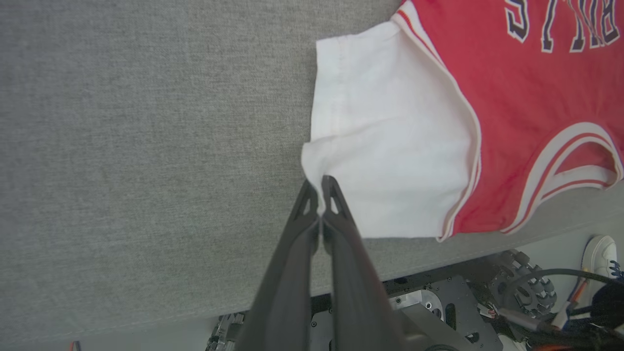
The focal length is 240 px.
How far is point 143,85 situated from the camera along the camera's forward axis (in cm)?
11.7

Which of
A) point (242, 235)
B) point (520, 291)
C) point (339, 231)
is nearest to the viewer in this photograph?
point (339, 231)

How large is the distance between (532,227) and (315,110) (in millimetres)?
231

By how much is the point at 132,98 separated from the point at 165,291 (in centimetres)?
11.1

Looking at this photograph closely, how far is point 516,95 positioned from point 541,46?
48mm

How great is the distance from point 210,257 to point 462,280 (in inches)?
17.05

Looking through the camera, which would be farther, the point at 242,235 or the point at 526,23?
the point at 526,23

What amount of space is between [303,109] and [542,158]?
0.193 metres

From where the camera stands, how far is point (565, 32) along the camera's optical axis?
0.179 m

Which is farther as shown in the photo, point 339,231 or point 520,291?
point 520,291

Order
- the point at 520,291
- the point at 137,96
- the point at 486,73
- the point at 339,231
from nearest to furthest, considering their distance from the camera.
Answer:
the point at 339,231 < the point at 137,96 < the point at 486,73 < the point at 520,291

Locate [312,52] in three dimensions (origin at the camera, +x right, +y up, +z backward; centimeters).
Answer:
(0.1, 6.6, -13.6)

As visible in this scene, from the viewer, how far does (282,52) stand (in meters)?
0.132

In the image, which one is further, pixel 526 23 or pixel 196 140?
pixel 526 23

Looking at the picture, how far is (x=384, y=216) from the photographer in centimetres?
15.7

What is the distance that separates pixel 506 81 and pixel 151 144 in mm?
235

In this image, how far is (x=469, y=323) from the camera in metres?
0.397

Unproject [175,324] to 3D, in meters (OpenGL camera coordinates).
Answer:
(-0.086, -0.100, -0.145)

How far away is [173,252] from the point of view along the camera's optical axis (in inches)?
5.27

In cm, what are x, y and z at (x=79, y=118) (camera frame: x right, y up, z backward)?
(-11.4, 2.4, -11.2)

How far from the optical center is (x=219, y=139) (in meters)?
0.130

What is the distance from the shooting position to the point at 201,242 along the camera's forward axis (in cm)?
13.7

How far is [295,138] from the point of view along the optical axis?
140 millimetres
